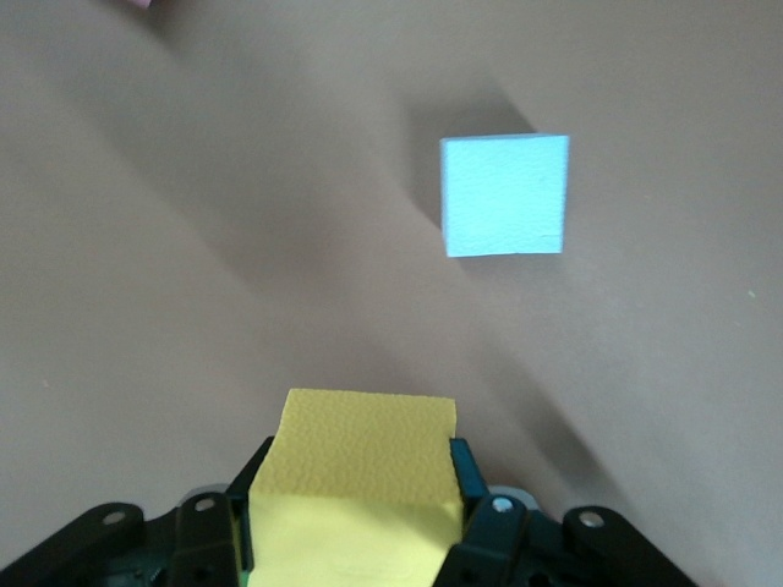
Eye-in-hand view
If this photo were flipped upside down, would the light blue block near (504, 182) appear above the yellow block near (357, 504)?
no

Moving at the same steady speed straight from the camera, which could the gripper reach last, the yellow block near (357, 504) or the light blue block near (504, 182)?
the light blue block

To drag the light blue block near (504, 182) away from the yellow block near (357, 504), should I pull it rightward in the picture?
yes

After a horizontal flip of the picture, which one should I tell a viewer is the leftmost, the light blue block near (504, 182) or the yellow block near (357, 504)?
the light blue block

